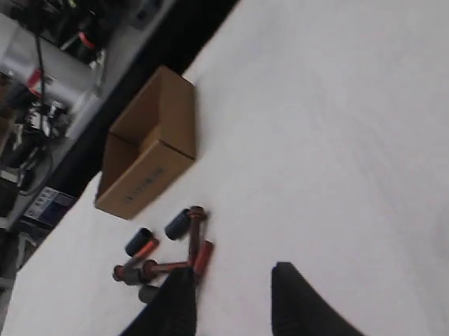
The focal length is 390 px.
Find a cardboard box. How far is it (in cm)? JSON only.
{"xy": [141, 138], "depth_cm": 59.5}
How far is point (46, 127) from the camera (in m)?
0.82
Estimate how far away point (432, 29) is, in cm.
27.4
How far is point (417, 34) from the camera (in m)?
0.28
